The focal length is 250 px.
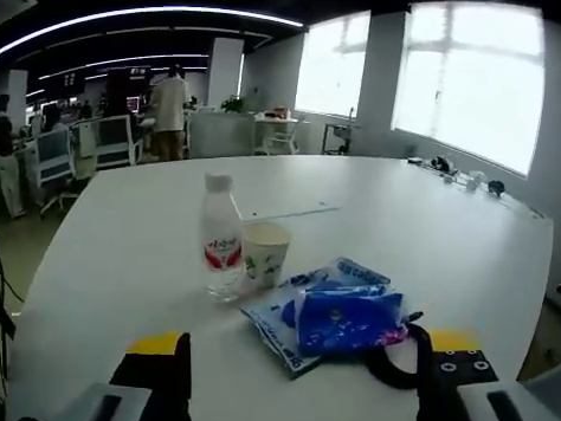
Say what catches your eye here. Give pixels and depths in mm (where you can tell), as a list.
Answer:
- paper cup (263, 256): 331 mm
- blue plastic packet (331, 322): 273 mm
- clear water bottle (223, 239)
- black cable coil (386, 363)
- white table (414, 239): 536 mm

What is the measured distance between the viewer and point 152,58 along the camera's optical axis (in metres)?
4.692

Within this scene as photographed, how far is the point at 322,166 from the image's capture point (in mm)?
1085

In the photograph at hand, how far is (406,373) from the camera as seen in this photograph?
21.3cm

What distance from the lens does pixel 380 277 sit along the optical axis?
1.153 ft

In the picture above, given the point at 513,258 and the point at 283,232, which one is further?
the point at 513,258

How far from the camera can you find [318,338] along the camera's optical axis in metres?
0.253

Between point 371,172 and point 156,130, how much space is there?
2334mm

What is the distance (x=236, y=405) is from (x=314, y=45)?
4.958 metres

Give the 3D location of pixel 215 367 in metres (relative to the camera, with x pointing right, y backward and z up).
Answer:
(-0.076, -0.231, -0.171)

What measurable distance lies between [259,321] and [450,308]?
12.32 inches

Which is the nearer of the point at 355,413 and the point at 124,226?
the point at 355,413

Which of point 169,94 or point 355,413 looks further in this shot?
point 169,94

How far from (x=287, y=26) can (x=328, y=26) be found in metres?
1.087

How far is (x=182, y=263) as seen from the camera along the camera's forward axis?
397mm

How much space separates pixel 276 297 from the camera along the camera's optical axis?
0.328 m

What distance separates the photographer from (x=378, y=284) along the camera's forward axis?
0.345m

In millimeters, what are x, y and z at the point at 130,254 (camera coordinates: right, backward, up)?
(-278, -397, -77)
